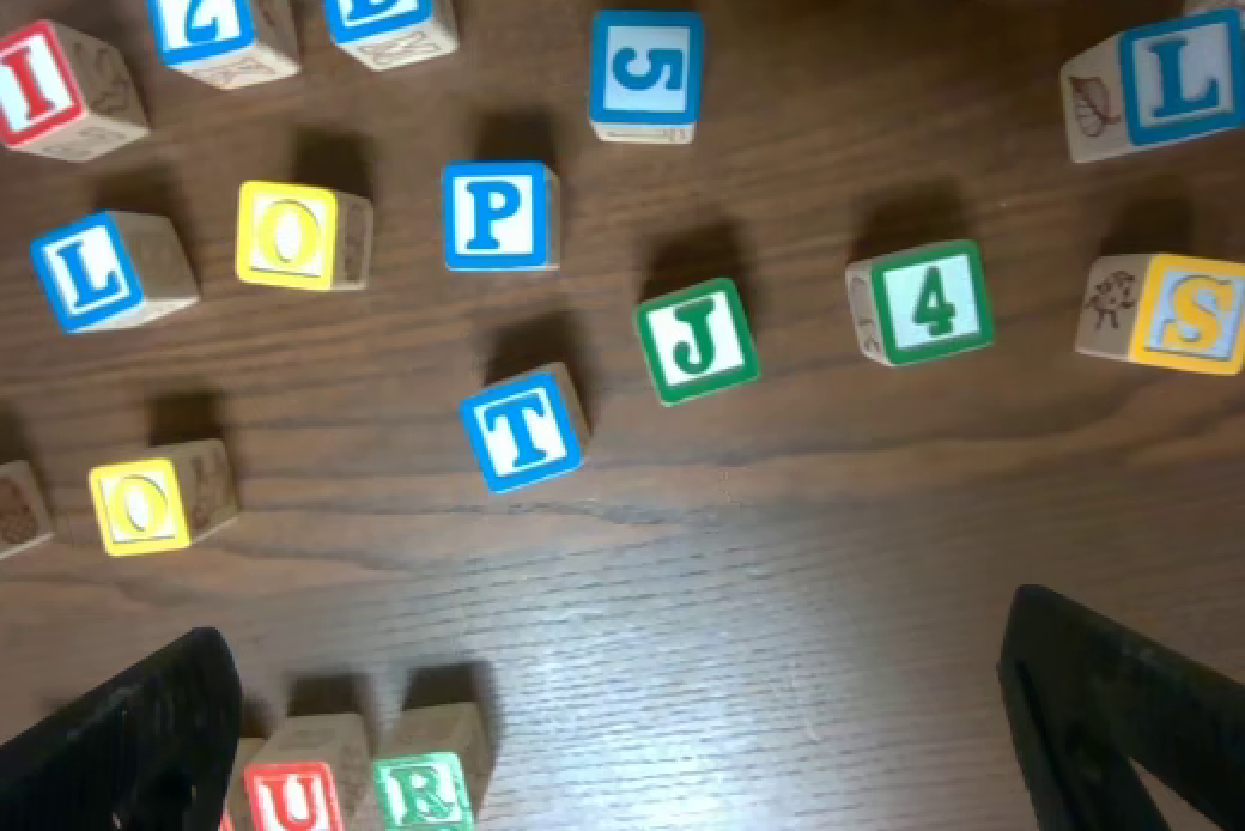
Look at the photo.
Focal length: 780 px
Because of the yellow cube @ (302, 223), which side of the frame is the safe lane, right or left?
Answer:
right
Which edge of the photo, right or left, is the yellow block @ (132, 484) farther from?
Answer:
right
